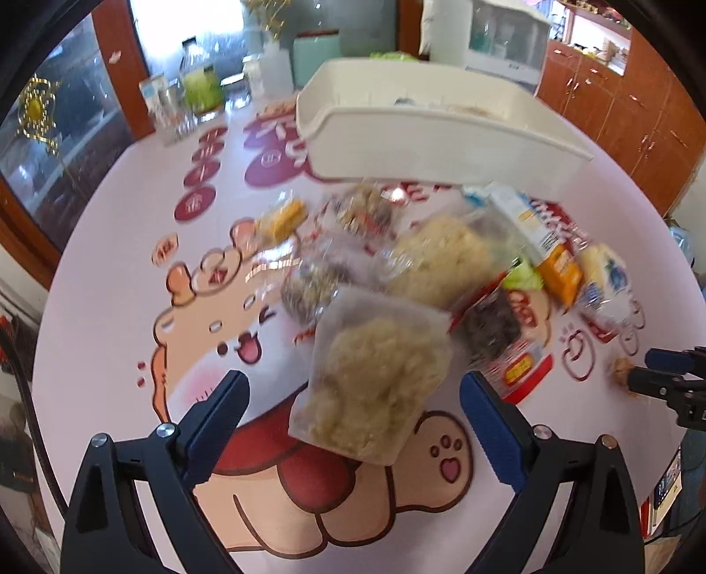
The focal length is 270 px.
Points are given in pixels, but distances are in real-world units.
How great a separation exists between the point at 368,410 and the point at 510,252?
0.143 metres

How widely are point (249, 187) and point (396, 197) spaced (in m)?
0.158

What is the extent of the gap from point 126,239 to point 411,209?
0.334 metres

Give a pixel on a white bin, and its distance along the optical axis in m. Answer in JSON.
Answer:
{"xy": [424, 146], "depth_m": 0.211}

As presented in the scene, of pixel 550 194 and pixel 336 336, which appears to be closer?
pixel 336 336

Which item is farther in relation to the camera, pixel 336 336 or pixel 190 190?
pixel 190 190

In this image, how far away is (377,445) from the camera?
0.125 meters

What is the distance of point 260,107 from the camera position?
40.2 centimetres

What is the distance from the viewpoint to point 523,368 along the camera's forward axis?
0.495ft

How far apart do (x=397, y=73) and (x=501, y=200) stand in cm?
30.4

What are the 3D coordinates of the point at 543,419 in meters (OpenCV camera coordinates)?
(0.135, 0.084, 0.142)

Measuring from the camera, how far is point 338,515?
123 millimetres

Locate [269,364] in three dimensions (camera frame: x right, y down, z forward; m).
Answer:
(-0.054, 0.043, 0.171)

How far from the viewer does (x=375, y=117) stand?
0.188 metres

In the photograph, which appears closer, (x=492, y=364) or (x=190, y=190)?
(x=492, y=364)

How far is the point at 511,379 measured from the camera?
14.7 centimetres

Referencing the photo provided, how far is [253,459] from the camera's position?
0.141 meters

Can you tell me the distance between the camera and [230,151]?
1.034 ft
